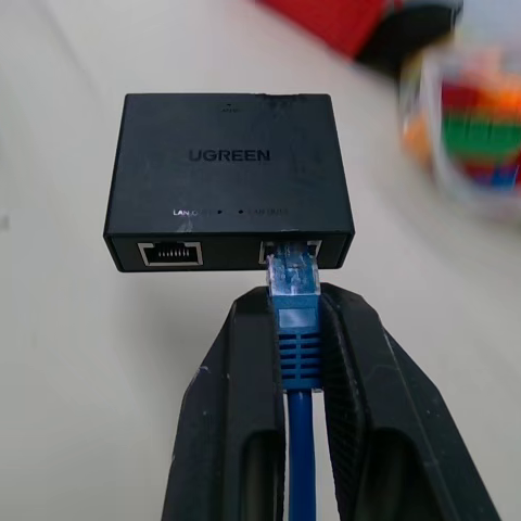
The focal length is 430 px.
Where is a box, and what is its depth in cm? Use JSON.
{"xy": [228, 179], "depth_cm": 10.1}
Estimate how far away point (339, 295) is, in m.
0.088
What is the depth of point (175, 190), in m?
0.098
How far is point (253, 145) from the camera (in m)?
0.107
